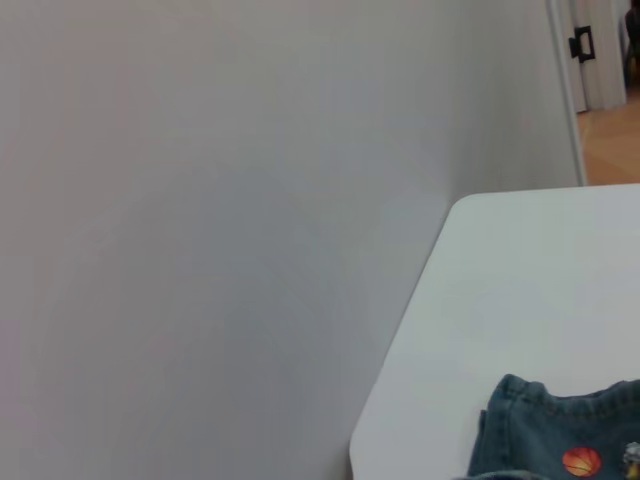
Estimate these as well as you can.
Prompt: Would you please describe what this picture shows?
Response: A piece of blue denim clothing with a basketball design lies on a white surface with rounded corners beside a plain pale grey wall, with part of a doorway and a brown floor visible at the upper right.

Prompt: What distance separates the orange ball near (580, 461) from the camera in centimeters?
Response: 48.0 centimeters

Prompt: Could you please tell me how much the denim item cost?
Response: Sorry, I can't tell from the photo.

Prompt: What depth would a depth sensor at the camera report for point (562, 129) in centimeters?
Response: 139.4 centimeters

Prompt: Point (294, 292): more than 80 centimeters from the lens or not?
Response: No

Prompt: Which of the grey wall near (201, 200) and point (582, 434) is the camera farther from?
Response: Point (582, 434)

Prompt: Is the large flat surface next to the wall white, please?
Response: Yes, it's white.

